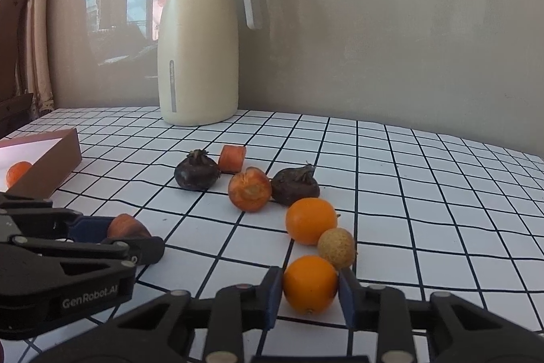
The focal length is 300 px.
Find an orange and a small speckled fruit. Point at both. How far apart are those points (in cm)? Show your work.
Orange: at (310, 217), depth ≈ 20.9 cm
Small speckled fruit: at (337, 245), depth ≈ 19.0 cm
Difference in the image plane ≈ 2.4 cm
Depth difference = 20.9 - 19.0 = 1.9 cm
Total distance = √(difference in the image plane² + depth difference²) = √(2.4² + 1.9²) = 3.1 cm
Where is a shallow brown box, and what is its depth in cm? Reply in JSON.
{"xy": [56, 158], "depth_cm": 24.8}
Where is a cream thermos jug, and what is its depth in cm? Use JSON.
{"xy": [198, 23], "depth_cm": 34.7}
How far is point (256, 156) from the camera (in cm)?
34.7
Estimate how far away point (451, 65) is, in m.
0.440
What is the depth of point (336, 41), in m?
0.455
